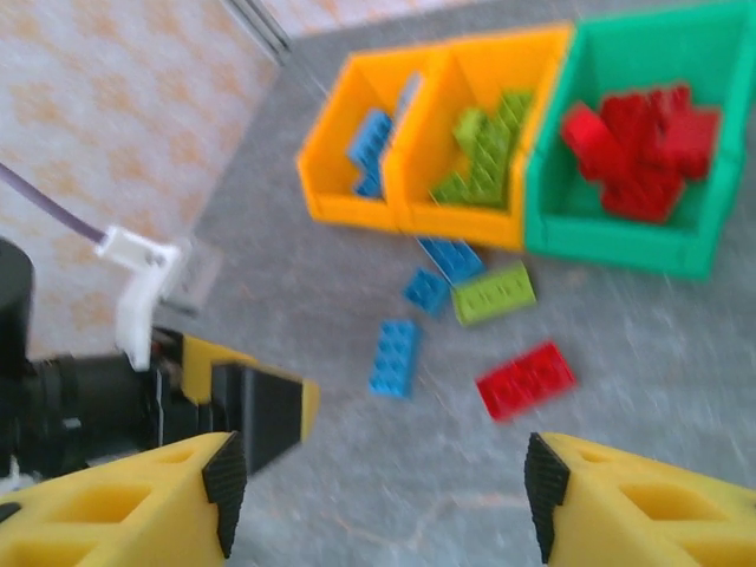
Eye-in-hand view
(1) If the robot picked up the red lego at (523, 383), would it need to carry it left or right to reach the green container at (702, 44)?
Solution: right
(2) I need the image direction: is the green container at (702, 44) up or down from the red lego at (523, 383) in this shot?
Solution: up
